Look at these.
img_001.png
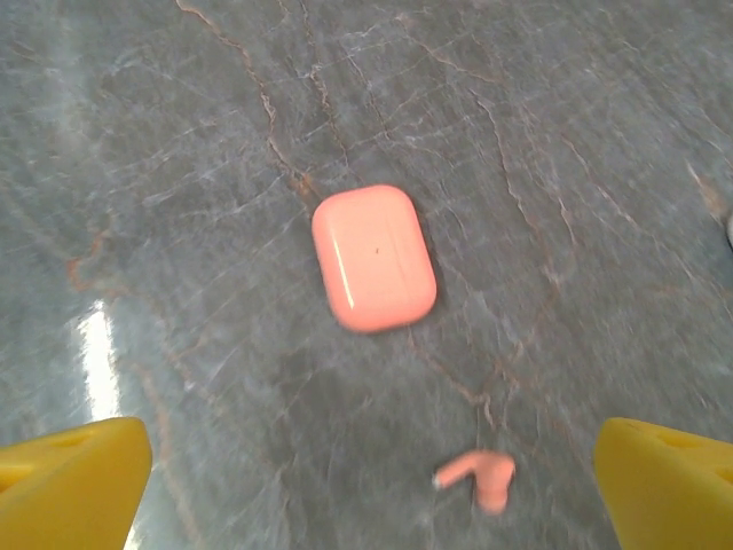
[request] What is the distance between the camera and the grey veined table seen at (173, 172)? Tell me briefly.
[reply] Roughly 7.8 in from the viewpoint.
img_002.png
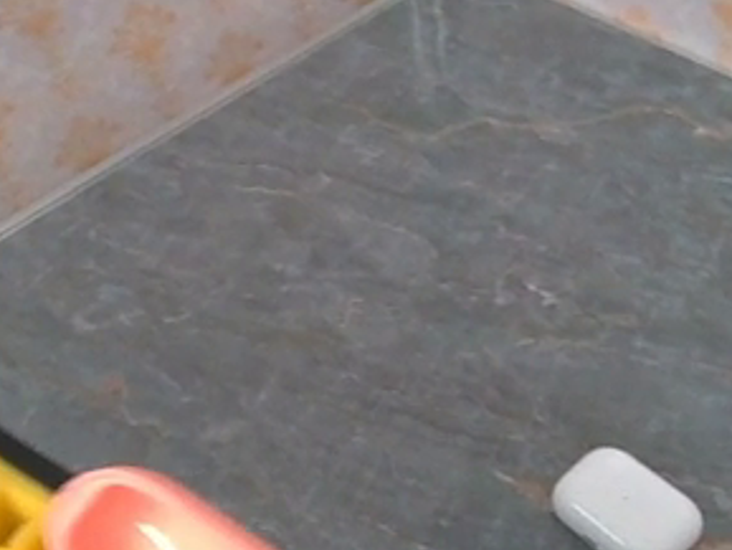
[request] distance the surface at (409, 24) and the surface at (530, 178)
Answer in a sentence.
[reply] I get 8.0 in.
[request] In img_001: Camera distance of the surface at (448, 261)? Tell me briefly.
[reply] Somewhere near 8.0 in.
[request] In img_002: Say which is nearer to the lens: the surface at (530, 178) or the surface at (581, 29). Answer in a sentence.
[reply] The surface at (530, 178) is closer.
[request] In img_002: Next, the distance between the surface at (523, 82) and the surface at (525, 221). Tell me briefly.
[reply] Roughly 5.4 in.
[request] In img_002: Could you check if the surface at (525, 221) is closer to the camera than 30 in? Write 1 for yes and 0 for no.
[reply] 1
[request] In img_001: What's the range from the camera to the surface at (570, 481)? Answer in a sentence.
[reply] The surface at (570, 481) sits about 7.5 in away.
